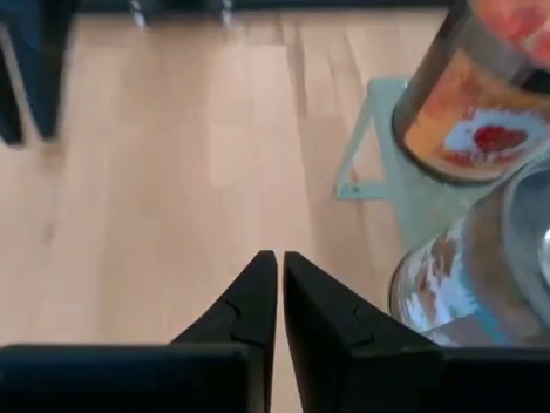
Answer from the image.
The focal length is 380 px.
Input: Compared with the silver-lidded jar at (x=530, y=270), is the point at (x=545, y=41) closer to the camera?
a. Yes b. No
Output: b
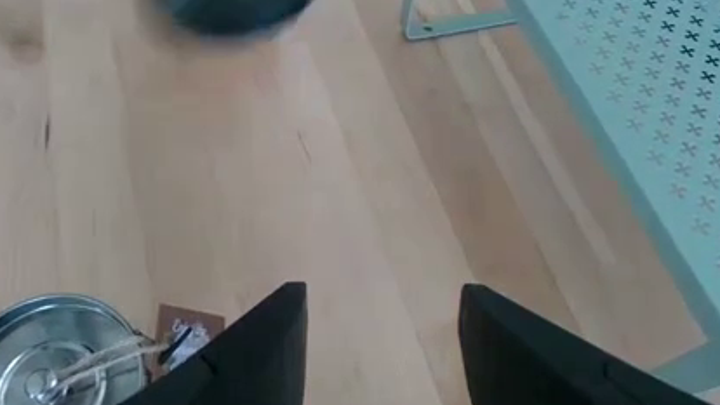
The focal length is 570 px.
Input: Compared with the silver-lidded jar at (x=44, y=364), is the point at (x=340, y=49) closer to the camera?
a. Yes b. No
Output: b
